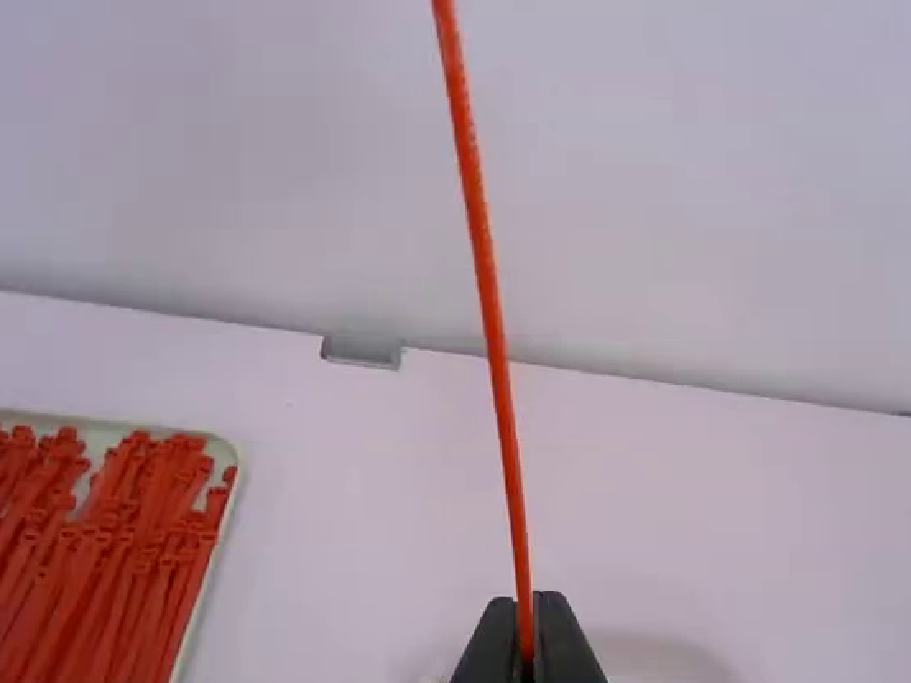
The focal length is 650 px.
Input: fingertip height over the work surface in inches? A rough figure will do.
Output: 11in
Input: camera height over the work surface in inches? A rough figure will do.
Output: 15in
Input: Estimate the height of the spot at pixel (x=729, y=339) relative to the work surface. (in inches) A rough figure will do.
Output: 2in
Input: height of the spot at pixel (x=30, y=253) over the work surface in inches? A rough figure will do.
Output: 1in
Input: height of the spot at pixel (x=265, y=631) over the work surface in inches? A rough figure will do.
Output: 0in
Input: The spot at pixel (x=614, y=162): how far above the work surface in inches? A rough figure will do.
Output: 7in
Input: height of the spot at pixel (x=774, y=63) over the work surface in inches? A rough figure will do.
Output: 11in
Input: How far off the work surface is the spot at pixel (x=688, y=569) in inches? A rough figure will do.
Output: 0in
